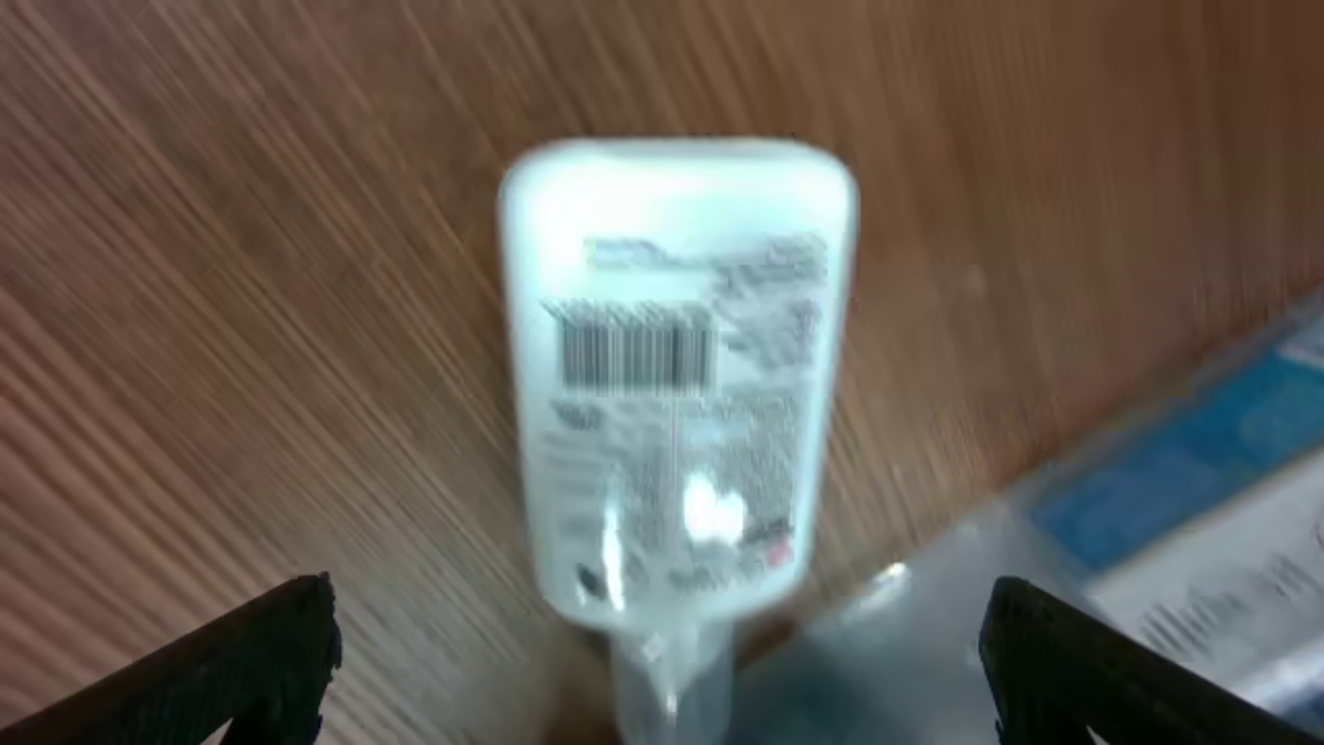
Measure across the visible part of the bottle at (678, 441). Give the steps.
Physical size ≈ 6.0 cm
Edge pixels: (520, 441), (824, 441)
Apparent size = 824 - 520 = 304 px
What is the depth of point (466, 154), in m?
0.123
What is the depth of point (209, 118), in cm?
11.3
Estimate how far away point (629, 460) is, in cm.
12.2
